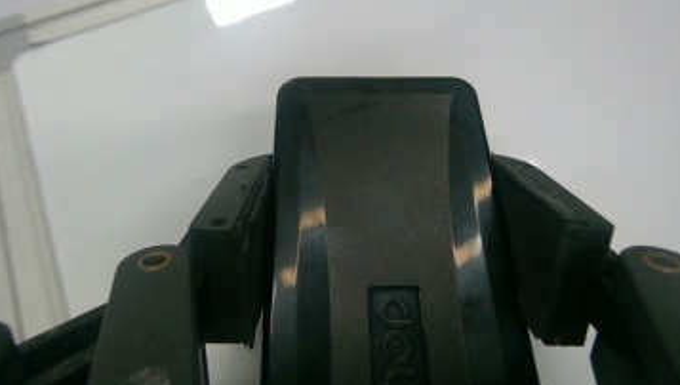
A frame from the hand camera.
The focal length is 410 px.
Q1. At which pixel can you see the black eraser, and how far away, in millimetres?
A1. (380, 229), 80 millimetres

